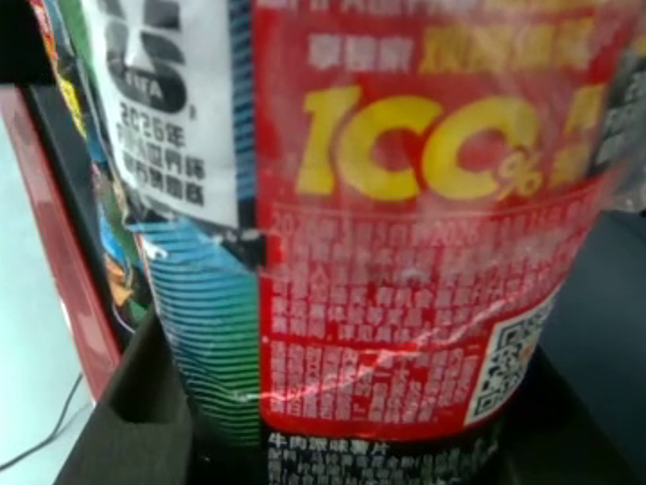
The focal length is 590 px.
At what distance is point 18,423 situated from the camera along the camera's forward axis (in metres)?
1.238

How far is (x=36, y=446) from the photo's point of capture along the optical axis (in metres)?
1.197

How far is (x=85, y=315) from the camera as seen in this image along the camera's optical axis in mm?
318

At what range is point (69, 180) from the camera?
384 mm

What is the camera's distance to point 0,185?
1.817m

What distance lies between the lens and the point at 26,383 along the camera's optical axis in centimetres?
130.9

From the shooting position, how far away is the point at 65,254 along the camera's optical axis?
35.1 centimetres

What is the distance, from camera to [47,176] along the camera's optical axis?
391 millimetres

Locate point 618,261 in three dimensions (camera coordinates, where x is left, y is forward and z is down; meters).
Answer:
(-0.171, 0.358, 0.011)

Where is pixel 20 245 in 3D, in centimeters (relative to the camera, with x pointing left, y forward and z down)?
(87.7, 163.1, 0.7)

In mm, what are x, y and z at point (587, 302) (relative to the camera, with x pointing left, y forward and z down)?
(-146, 339, 34)

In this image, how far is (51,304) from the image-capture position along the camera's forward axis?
1.469 meters
